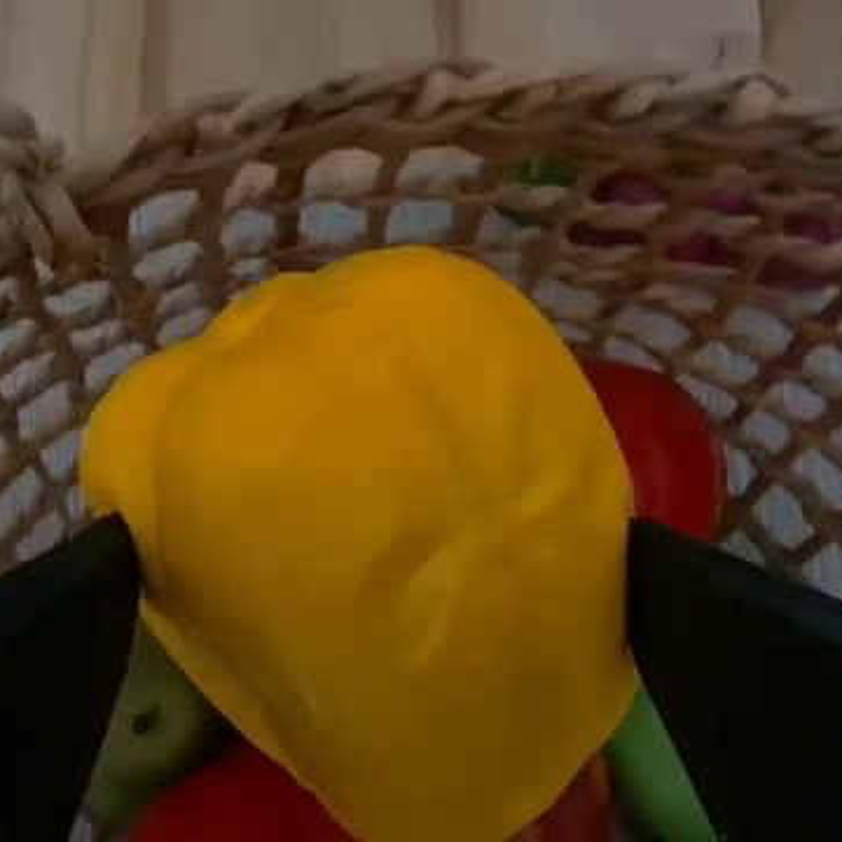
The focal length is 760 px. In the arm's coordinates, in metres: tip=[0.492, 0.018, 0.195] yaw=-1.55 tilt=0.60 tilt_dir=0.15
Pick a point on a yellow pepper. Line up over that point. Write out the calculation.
Yellow pepper: at (375, 506)
Where the gripper would land: (391, 558)
Gap right in the image ≈ -0.002 m
Gap up in the image ≈ 0.004 m
Image right, in the arm's axes = (cos(yaw), sin(yaw)) = (cos(-1.55), sin(-1.55)) = (0.021, -1.000)
Image up, in the arm's axes = (-sin(yaw), cos(yaw)) = (1.000, 0.021)
Move = gap right × image right + gap up × image up = -0.002 × (0.021, -1.000) + 0.004 × (1.000, 0.021) = (0.004, 0.002) m
New position = tip + move = (0.492, 0.018) + (0.004, 0.002) = (0.496, 0.020) m
Length of the move = √(0.004² + 0.002²) = 0.004 m
Lined up before the move (within 0.02 m)? 0.004 < 0.02, so yes
